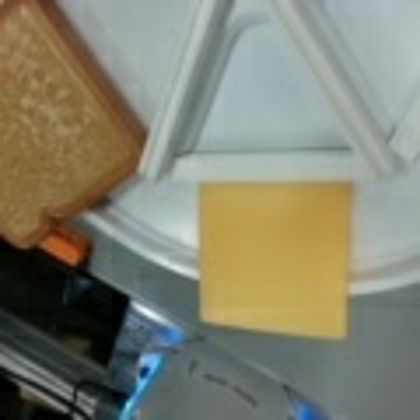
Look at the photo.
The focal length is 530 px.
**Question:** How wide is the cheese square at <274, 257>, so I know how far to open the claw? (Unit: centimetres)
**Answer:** It measures about 6.2 cm.

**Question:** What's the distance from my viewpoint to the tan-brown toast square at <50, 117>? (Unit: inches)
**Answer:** The depth is 8.6 in.

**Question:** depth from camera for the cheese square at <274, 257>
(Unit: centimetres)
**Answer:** I'd say 21.5 cm.

